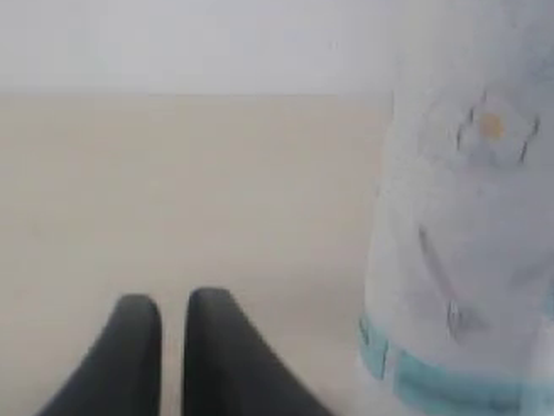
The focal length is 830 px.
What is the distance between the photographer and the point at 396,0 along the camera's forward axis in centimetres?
67.1

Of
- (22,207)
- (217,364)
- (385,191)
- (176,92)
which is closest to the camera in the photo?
(217,364)

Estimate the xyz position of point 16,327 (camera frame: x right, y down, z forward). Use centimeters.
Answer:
(-13.6, 6.2, 42.5)

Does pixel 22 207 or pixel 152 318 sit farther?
pixel 22 207

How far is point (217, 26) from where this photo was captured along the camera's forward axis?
0.663 m

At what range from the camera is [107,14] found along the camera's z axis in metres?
0.646

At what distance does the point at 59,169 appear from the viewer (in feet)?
1.876

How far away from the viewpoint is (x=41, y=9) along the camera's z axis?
637 millimetres

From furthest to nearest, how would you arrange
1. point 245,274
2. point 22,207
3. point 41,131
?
point 41,131 → point 22,207 → point 245,274

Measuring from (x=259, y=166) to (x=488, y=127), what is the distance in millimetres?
343

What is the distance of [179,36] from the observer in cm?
66.3

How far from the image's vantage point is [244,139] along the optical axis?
24.99 inches

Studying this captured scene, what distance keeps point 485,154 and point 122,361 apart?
0.197 m

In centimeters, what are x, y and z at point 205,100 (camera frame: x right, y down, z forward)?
(-6.0, -9.0, 69.2)

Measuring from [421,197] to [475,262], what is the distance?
27 millimetres

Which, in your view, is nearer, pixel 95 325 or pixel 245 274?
pixel 95 325

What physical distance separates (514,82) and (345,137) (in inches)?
15.55

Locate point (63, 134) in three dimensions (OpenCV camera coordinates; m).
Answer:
(-0.163, -0.056, 0.621)

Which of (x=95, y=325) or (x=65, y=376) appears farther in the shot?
(x=95, y=325)

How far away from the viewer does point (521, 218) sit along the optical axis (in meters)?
0.276

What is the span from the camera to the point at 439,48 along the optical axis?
266mm

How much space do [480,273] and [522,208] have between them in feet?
0.088

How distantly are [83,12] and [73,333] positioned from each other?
0.314 meters
